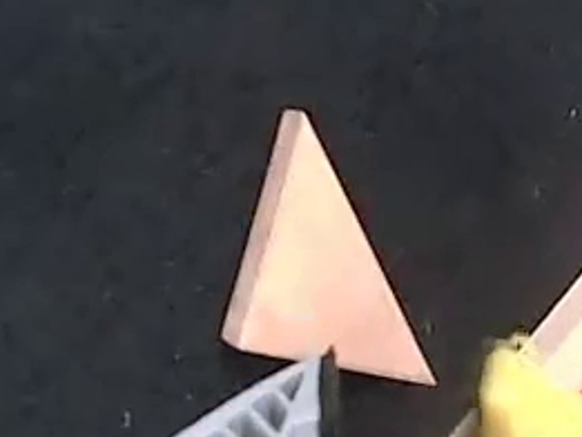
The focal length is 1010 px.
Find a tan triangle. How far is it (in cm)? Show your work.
Position in the image: (313, 293)
Edges: (228, 309), (368, 242)
Apparent size = √((368 - 228)² + (309 - 242)²) = 155 px
Physical size ≈ 2.5 cm
Depth = focal length · physical size / apparent size = 1010 · 2.5 / 155 = 16.3 cm
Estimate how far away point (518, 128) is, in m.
0.173
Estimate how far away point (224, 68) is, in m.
0.147
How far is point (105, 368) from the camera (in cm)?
14.4
